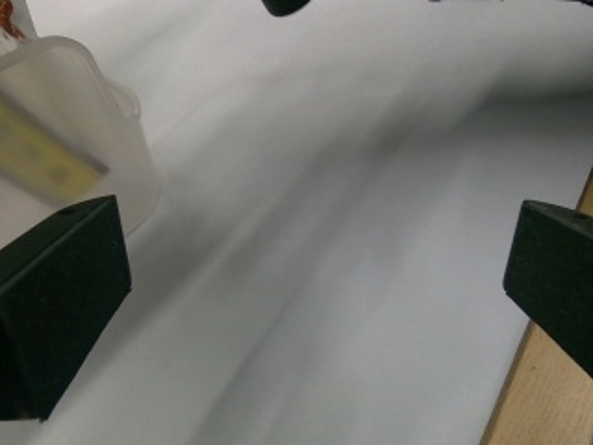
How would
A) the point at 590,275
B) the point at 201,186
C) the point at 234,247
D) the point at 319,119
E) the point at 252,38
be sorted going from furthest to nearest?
the point at 252,38, the point at 319,119, the point at 201,186, the point at 234,247, the point at 590,275

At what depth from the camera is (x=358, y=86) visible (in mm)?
237

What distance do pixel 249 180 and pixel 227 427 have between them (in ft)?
0.36

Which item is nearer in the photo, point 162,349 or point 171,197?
point 162,349

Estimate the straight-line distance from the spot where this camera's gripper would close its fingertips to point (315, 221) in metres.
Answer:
0.07

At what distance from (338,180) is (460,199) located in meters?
0.06

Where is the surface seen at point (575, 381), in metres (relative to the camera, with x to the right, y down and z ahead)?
(0.093, 0.053, 0.135)

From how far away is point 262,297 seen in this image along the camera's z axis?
0.16 meters

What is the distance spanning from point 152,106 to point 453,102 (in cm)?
17.2

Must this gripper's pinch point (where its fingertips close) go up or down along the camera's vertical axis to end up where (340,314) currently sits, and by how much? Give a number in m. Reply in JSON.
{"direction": "down", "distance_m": 0.033}

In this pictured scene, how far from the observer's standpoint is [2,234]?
4.92 inches

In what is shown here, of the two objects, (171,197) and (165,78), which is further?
(165,78)

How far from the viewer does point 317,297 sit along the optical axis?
0.16 metres

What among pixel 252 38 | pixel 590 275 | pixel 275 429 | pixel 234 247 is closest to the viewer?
pixel 590 275

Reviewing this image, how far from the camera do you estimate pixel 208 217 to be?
18.4 cm

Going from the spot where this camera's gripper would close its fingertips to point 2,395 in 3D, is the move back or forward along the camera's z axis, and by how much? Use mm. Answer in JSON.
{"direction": "back", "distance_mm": 55}

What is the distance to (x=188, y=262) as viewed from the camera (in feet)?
0.56

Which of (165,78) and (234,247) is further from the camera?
(165,78)

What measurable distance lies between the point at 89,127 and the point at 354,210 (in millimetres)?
112

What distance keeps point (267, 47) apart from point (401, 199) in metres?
0.15

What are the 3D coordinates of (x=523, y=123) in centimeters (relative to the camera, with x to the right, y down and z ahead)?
(11.9, -5.2, 21.2)

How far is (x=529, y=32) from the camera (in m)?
0.26

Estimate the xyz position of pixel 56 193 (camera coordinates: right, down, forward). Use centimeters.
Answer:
(-8.4, -1.0, 13.8)

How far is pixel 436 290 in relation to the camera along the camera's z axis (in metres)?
0.16

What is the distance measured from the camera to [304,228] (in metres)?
0.18

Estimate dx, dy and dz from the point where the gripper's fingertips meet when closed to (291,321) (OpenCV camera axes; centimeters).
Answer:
(-1.0, 3.5, 4.1)

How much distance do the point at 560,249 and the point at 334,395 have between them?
8.6 centimetres
